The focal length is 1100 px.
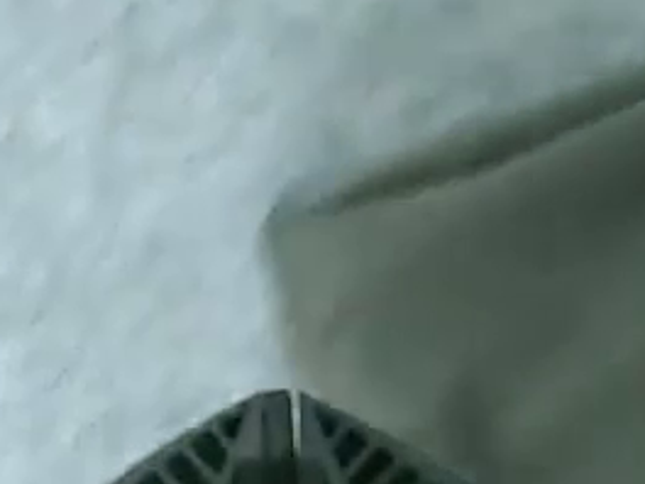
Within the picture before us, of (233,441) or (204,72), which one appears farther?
(204,72)

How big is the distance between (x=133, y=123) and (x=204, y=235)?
0.028 m

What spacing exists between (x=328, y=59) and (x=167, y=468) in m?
0.133

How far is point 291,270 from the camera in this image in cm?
23.1

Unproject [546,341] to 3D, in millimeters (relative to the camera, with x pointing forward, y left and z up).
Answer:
(227, -46, -21)

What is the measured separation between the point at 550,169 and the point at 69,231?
102mm

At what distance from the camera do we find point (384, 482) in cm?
11.3

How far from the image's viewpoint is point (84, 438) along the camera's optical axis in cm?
23.3

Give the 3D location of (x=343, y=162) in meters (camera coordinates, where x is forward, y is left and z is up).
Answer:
(0.232, -0.004, 0.017)

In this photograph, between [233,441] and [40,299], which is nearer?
[233,441]

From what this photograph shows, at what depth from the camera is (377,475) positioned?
0.118 metres

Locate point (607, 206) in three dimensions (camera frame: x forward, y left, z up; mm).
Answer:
(228, -59, 7)

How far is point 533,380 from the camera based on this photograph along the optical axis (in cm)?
22.7

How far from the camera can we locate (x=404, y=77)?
0.232 m

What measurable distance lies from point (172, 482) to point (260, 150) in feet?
0.417

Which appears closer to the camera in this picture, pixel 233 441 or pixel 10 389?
pixel 233 441

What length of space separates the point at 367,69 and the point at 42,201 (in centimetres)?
7.4

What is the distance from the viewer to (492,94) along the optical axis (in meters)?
0.230

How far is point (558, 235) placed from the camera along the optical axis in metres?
0.228

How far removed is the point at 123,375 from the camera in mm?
233

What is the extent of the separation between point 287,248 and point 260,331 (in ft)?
0.060
